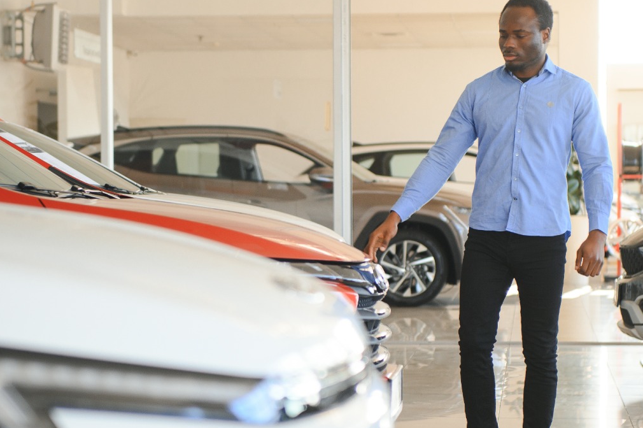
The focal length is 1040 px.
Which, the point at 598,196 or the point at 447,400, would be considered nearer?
the point at 598,196

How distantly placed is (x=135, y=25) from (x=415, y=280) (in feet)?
10.1

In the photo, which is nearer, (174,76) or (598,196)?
(598,196)

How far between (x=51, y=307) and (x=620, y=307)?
5107 millimetres

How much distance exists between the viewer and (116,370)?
1.16 meters

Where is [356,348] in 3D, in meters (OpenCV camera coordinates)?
(0.05, 0.19, 1.50)

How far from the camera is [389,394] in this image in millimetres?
3126

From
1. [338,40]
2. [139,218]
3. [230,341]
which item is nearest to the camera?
[230,341]

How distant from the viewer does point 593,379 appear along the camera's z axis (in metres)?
6.19

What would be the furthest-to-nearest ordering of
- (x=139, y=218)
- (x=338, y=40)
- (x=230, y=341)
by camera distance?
(x=338, y=40)
(x=139, y=218)
(x=230, y=341)

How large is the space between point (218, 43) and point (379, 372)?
530 cm

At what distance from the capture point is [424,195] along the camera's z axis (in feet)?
12.4

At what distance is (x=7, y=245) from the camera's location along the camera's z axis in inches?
52.0

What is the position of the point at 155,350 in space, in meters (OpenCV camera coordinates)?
(-0.19, 0.16, 1.18)

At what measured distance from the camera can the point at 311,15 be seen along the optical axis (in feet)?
26.7

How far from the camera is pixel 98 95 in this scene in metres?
8.34

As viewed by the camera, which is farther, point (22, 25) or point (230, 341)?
point (22, 25)

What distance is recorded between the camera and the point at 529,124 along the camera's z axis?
12.1 ft

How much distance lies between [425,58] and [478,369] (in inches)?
185

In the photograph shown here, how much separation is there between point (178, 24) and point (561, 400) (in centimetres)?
438

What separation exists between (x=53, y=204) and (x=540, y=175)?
1671 mm

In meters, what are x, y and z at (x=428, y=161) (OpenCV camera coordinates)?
(0.40, -0.19, 3.85)

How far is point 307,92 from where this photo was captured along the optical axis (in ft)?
26.6
